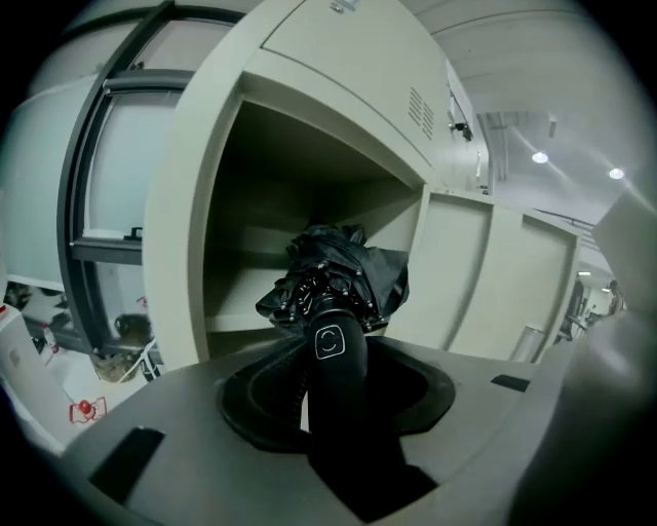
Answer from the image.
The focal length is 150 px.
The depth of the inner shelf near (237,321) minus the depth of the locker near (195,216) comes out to 7.9 centimeters.
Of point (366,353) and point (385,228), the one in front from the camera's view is point (366,353).
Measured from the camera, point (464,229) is 17.6 centimeters away.
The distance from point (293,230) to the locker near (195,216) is 44.3 centimeters.
